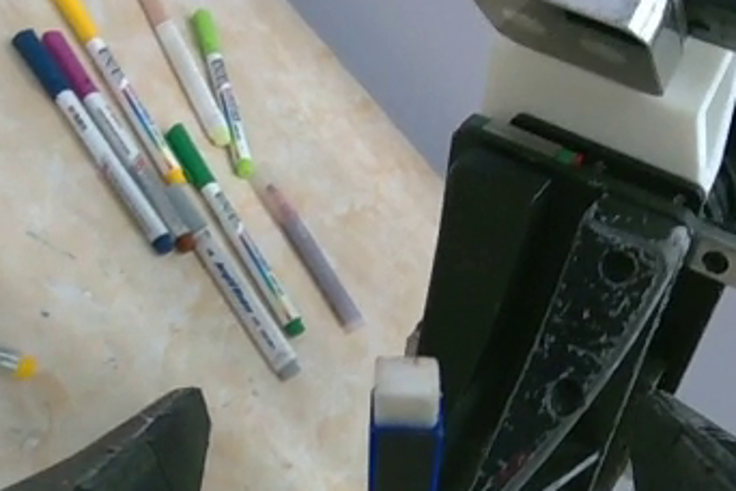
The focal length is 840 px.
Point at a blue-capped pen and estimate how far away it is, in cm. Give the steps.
Position in the image: (29, 46)
Opposite edges: (19, 32), (171, 251)
Span in pixels = sqrt((171 - 19)^2 + (251 - 32)^2) = 267 px
True span ≈ 14.0 cm
Distance = focal length * true span / span in pixels = 840 * 14.0 / 267 = 44.0 cm
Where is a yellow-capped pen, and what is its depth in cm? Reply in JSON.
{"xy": [67, 1], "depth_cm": 47.7}
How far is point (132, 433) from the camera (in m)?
0.119
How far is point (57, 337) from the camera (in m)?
0.363
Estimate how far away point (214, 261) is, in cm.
44.8
